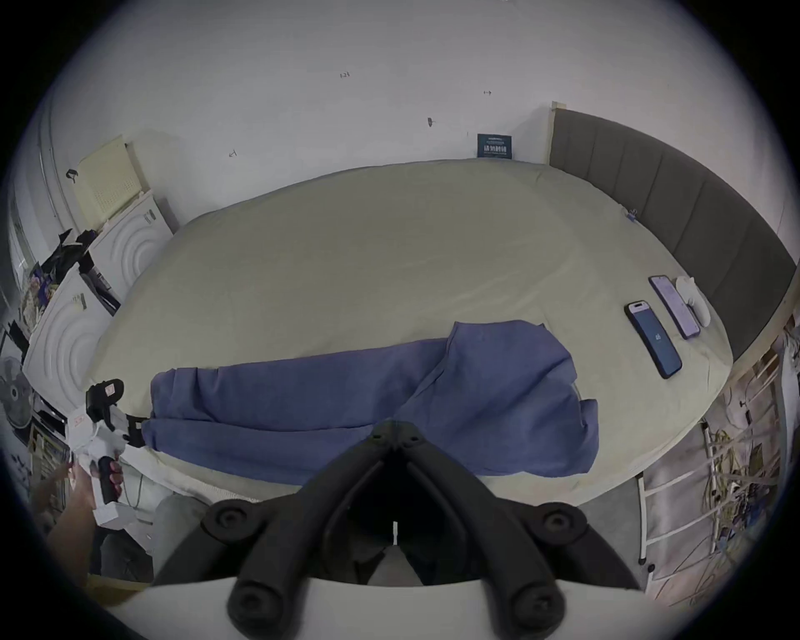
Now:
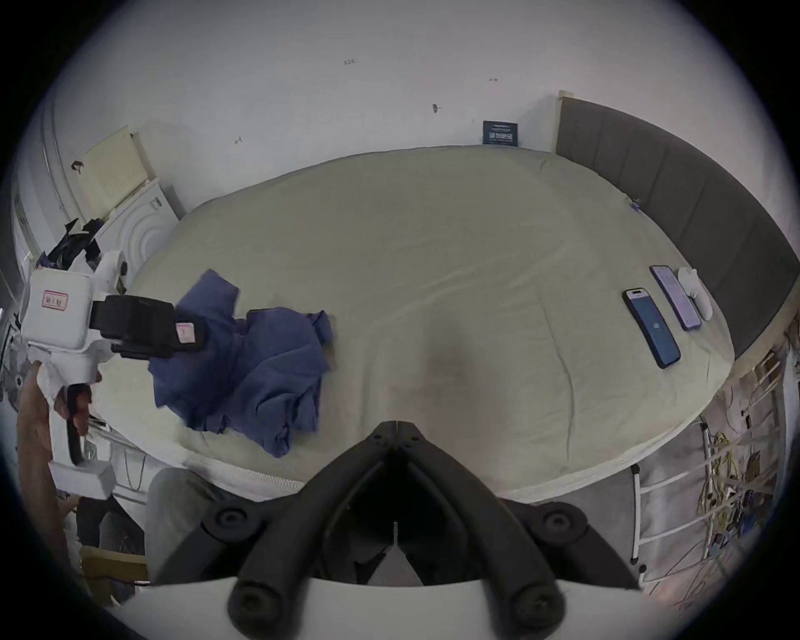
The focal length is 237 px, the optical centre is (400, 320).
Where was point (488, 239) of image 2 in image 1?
[490, 255]
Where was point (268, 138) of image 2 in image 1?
[263, 151]
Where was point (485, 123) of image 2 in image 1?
[479, 136]
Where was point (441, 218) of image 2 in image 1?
[441, 234]
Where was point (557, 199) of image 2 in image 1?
[554, 212]
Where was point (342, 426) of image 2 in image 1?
hidden
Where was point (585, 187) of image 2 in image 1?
[581, 199]
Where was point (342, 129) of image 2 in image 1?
[337, 143]
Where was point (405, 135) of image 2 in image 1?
[400, 149]
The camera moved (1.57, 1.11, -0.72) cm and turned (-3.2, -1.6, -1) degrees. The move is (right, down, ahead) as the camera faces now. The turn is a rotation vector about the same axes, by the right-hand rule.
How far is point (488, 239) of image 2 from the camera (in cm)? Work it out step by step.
Same point in image 1: (490, 255)
Lens distortion: too large to triangulate
Depth: about 38.9 cm
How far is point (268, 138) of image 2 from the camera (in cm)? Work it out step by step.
Same point in image 1: (263, 151)
Lens distortion: too large to triangulate
Depth: about 81.0 cm
